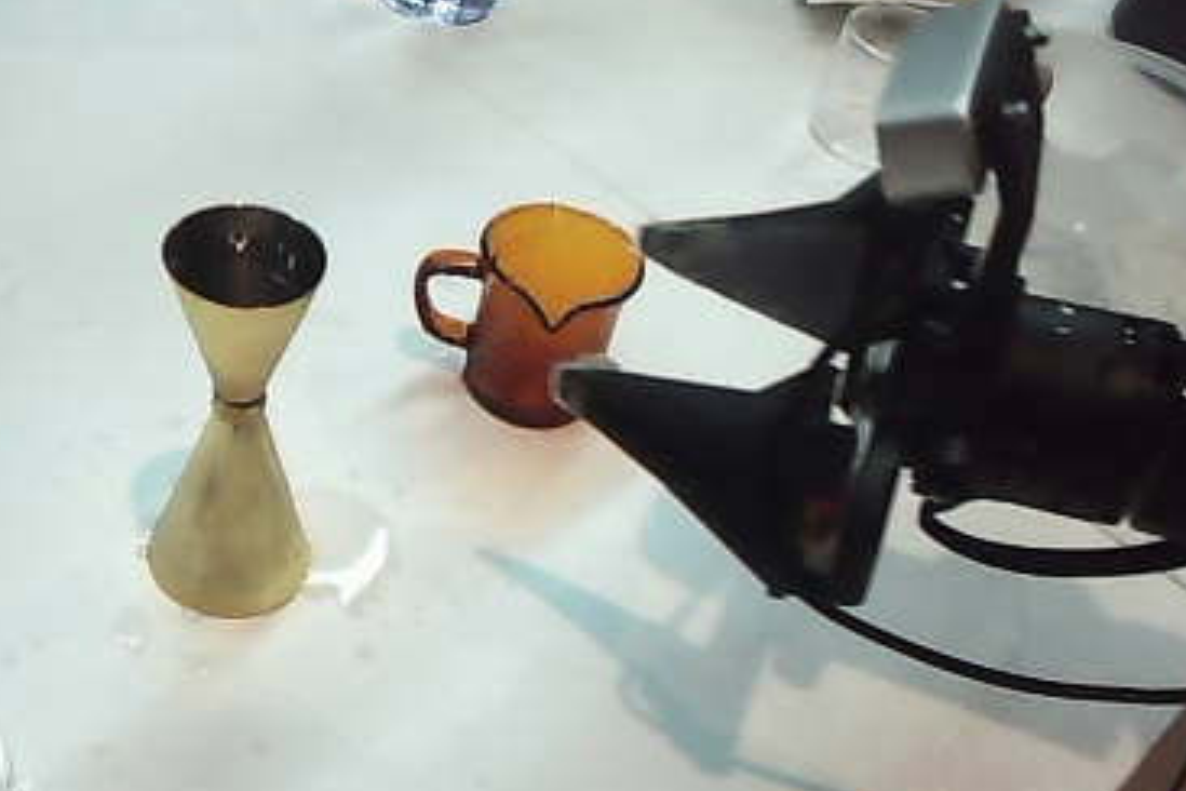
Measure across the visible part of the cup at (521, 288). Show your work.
True size ≈ 7.4 cm
Opposite edges: (470, 392), (563, 206)
Size in the image = √((563 − 470)² + (392 − 206)²) = 208 px
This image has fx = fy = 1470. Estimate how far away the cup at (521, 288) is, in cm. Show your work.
Distance from the camera = focal length × true size ÷ size in the image = 1470 × 7.4 ÷ 208 = 52.3 cm
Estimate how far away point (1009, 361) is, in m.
0.379
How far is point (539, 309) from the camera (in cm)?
49.2
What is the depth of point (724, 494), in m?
0.394
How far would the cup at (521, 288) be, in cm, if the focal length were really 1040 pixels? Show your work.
Distance from the camera = focal length × true size ÷ size in the image = 1040 × 7.4 ÷ 208 = 37.0 cm
